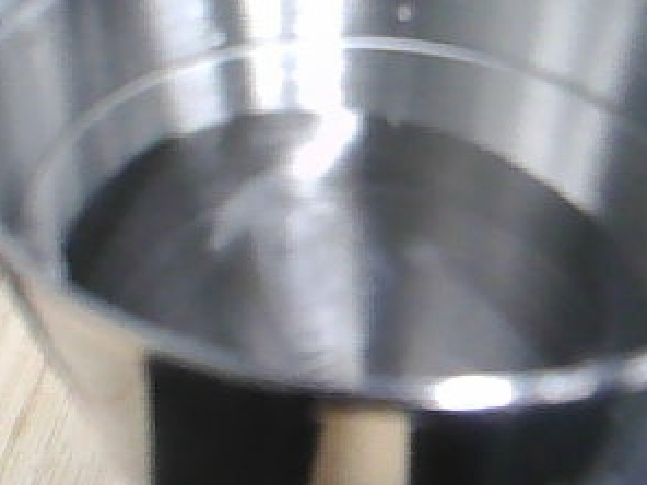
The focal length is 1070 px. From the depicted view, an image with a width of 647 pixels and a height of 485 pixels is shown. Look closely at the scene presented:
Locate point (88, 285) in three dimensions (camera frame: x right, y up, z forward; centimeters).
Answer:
(-2.2, -0.4, 10.3)

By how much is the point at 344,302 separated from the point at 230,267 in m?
0.013

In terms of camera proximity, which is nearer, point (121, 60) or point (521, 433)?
point (521, 433)

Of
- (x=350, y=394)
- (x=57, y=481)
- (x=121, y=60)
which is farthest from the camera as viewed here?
(x=57, y=481)

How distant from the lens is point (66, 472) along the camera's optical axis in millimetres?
245

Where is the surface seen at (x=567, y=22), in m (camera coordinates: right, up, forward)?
(0.024, 0.022, 0.105)

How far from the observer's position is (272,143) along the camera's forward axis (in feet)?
0.380

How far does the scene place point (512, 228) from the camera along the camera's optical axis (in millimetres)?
116

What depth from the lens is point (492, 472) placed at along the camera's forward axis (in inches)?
2.37

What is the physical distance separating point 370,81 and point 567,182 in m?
0.023

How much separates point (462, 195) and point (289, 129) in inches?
0.80

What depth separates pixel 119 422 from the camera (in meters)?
0.067

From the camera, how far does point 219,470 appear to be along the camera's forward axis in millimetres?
63

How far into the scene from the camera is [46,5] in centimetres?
9.1

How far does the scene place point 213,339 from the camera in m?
0.116

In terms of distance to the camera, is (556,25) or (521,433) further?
(556,25)

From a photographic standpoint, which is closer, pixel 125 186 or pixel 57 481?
pixel 125 186

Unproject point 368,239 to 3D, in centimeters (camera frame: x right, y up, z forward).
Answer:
(0.5, 0.0, 12.0)

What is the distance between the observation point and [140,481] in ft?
0.238

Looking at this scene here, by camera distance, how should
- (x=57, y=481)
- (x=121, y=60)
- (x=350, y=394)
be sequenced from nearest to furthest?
(x=350, y=394) < (x=121, y=60) < (x=57, y=481)

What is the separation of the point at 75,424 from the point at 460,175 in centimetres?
16.3

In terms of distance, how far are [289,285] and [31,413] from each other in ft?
0.513
